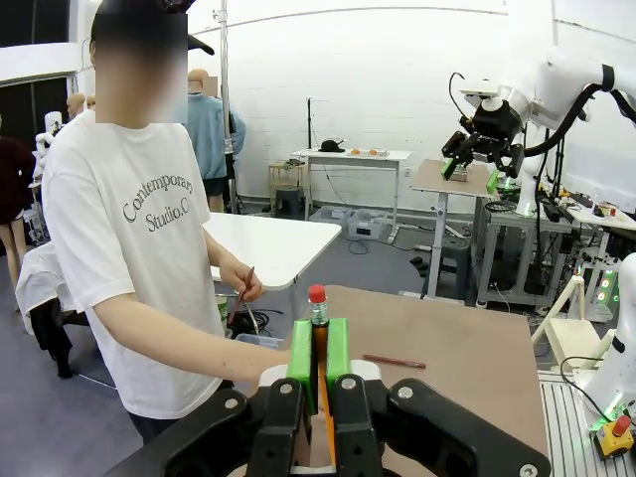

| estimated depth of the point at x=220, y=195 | 2.8 m |
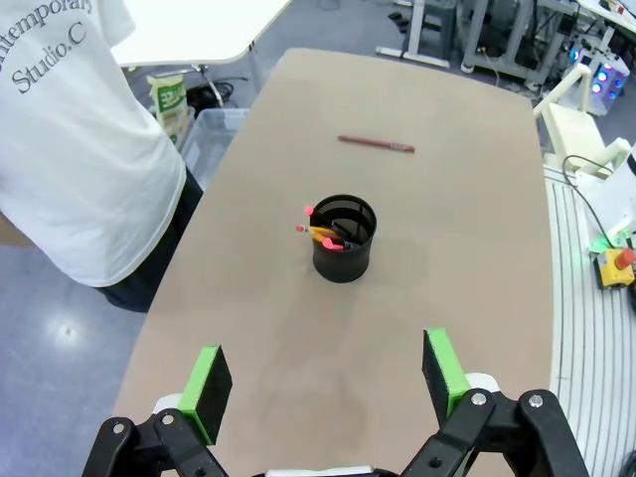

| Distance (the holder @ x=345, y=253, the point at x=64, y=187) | 0.4 m |
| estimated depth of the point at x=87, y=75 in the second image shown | 0.4 m |
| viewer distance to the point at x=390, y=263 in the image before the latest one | 3.2 m |
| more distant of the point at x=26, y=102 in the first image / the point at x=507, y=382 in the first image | the point at x=26, y=102 in the first image |
